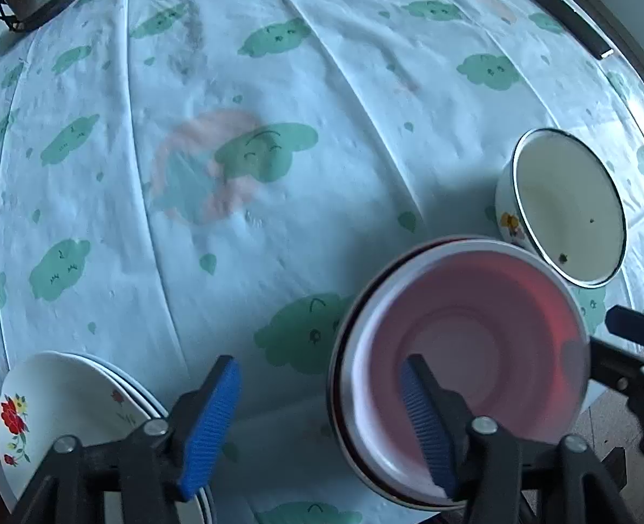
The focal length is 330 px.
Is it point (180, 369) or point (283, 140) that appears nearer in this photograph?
point (180, 369)

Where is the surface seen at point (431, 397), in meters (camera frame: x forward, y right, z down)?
(0.087, 0.032, 0.039)

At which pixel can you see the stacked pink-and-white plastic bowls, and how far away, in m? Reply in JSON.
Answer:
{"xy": [469, 363], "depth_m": 0.162}

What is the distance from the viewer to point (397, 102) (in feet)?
0.722

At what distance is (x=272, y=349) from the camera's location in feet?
0.606

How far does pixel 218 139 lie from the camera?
214 millimetres

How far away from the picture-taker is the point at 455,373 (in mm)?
164

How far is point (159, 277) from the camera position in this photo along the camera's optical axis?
7.61 inches

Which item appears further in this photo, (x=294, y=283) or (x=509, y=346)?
(x=294, y=283)

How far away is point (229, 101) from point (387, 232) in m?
0.150

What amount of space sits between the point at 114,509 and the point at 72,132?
1.025ft

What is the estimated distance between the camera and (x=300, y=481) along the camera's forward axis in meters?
0.168

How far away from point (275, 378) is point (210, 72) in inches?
9.27

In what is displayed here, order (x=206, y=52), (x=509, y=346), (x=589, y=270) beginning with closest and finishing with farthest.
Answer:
(x=509, y=346) < (x=589, y=270) < (x=206, y=52)

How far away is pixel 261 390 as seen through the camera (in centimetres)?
18.0

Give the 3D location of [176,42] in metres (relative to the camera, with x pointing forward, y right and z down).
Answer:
(0.238, -0.134, -0.207)

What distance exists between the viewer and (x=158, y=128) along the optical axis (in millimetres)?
216

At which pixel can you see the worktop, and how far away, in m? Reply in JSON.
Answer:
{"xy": [383, 87], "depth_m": 0.223}

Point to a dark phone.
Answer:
(567, 17)

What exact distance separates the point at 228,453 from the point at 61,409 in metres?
0.126
